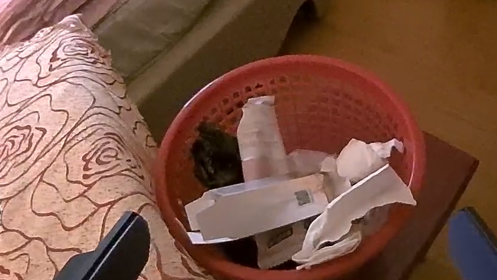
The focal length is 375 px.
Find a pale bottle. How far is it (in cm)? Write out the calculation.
Pixel: (263, 138)
Endpoints: (238, 143), (281, 136)
Size in the image = √((281 - 238)² + (143 - 136)²) = 44 px
True size ≈ 3.7 cm
Depth = focal length · true size / size in the image = 375 · 3.7 / 44 = 31.5 cm
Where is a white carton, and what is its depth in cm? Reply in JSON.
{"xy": [260, 205], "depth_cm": 24.6}
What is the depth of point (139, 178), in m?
0.238
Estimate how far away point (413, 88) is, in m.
1.022
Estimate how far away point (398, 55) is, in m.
1.118
